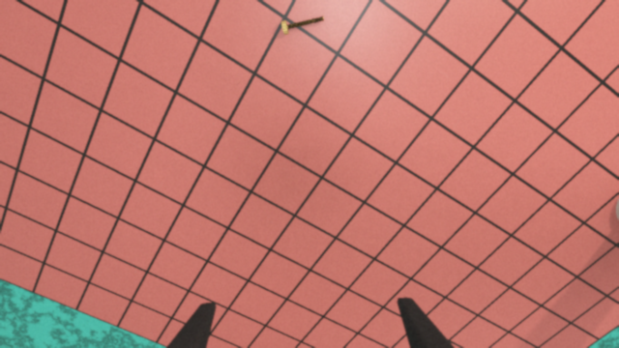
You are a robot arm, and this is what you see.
Measured from the camera, the farther of the bolt at (299, 23) and the spot at pixel (316, 173) is the spot at pixel (316, 173).
The distance between the lens and the spot at pixel (383, 327) is 18.5 in.
From the camera, the spot at pixel (405, 240) is more distant than the spot at pixel (103, 13) by 3.9 in.
Measured from the camera, the spot at pixel (293, 8) is 12.0 in away.
